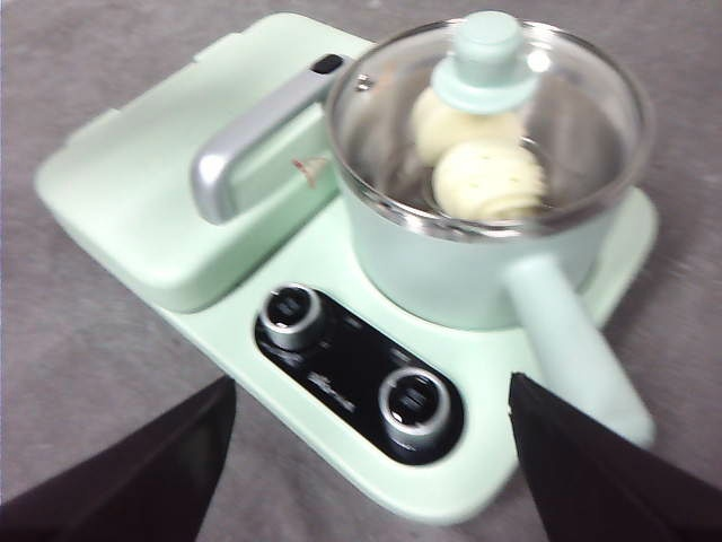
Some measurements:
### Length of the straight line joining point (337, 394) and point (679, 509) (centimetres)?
Around 20.7 cm, point to point.

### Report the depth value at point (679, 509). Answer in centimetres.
6.9 cm or so.

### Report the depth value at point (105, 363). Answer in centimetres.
Somewhere near 35.1 cm.

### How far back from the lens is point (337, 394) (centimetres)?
26.5 cm from the camera.

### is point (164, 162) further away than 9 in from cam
yes

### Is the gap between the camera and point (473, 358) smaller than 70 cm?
yes

